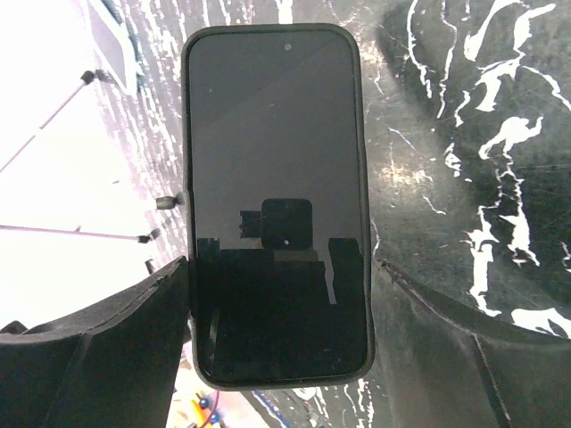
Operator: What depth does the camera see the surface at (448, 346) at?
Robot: 8 cm from the camera.
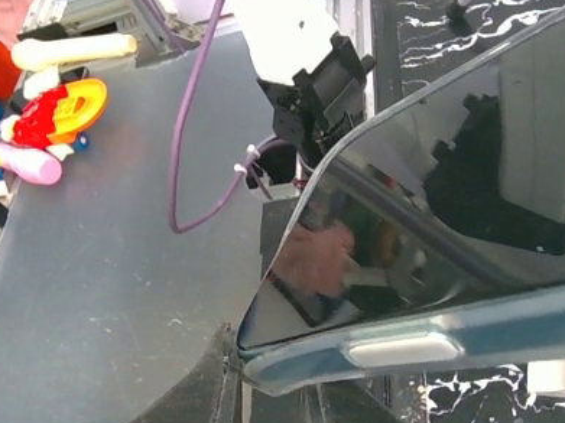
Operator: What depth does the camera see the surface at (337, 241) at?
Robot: 11 cm from the camera.
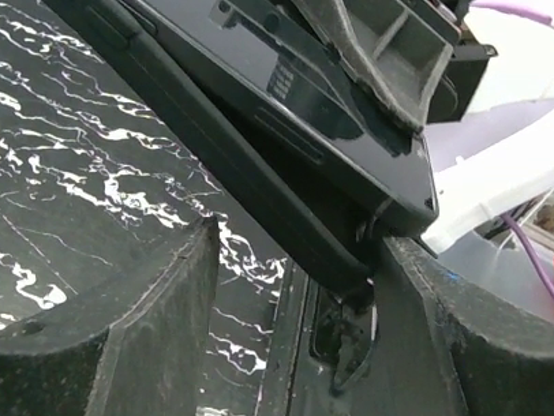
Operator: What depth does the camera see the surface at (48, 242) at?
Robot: 50 cm from the camera.
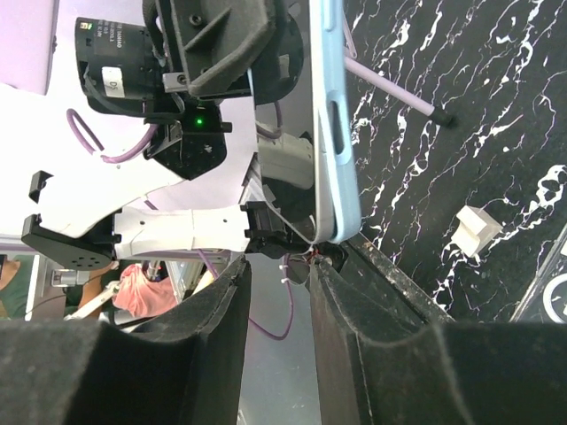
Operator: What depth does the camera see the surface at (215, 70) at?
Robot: 17 cm from the camera.
